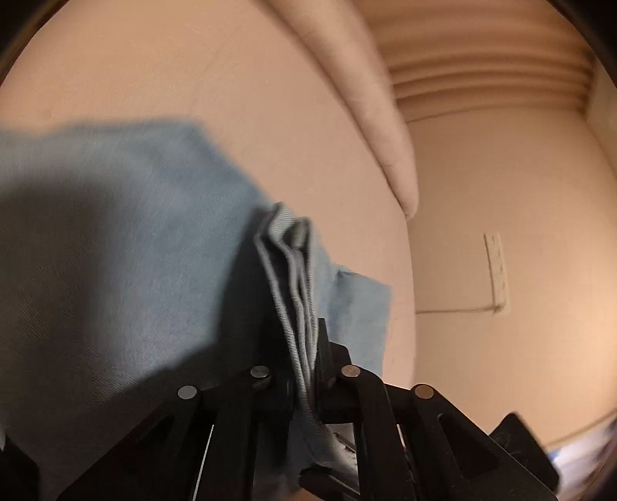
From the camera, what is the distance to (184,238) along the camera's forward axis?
108mm

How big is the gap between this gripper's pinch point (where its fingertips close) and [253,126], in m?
0.162

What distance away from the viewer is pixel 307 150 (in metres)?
0.251

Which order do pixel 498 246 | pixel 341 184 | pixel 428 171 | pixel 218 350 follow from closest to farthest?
pixel 218 350, pixel 341 184, pixel 498 246, pixel 428 171

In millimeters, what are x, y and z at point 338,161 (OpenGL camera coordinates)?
(47, 148, -327)

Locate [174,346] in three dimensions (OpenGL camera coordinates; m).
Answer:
(-0.063, -0.041, -0.096)

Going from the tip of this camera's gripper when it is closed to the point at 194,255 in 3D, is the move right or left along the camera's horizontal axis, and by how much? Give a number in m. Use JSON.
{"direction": "left", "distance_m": 0.057}

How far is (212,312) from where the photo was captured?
0.116 meters

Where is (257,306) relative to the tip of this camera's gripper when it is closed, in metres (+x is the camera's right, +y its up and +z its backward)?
(-0.027, 0.009, -0.002)

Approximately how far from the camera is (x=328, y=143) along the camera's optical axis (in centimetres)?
30.8

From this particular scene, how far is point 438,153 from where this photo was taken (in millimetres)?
1062

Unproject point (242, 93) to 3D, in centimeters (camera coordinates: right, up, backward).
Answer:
(-5.6, 14.7, -16.4)

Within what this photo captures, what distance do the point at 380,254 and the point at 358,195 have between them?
12.8cm

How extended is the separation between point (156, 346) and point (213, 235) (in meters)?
0.065

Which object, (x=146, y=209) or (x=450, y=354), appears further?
(x=450, y=354)

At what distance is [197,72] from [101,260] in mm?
150

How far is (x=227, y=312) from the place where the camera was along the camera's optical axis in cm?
12.2

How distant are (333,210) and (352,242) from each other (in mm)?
63

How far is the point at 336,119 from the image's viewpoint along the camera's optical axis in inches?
14.19

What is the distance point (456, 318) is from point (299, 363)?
1065 mm

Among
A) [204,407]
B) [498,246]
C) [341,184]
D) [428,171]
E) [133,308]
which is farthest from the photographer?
[428,171]

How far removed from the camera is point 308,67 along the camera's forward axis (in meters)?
0.292

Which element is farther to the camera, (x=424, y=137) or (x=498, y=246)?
(x=424, y=137)

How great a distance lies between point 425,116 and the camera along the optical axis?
113.4cm

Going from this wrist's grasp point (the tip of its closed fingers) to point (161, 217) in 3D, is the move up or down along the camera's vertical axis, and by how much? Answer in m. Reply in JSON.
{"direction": "up", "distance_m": 0.056}

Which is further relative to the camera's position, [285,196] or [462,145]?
[462,145]
